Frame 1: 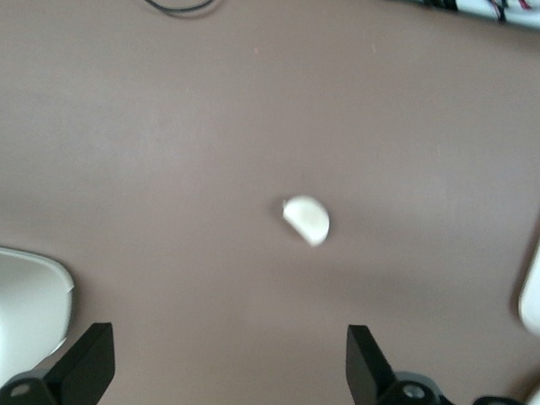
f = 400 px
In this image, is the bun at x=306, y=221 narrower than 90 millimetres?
yes
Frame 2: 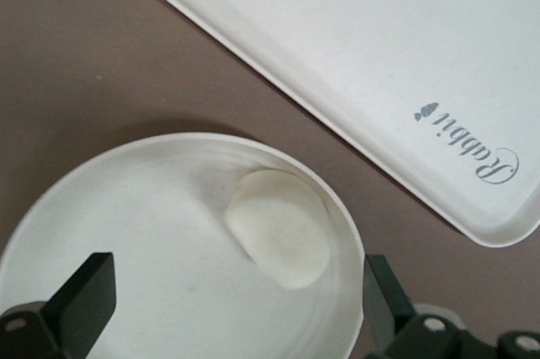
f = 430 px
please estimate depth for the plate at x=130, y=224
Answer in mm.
235
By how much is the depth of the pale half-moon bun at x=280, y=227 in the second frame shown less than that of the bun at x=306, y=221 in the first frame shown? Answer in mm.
292
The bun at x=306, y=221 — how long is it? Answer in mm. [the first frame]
67
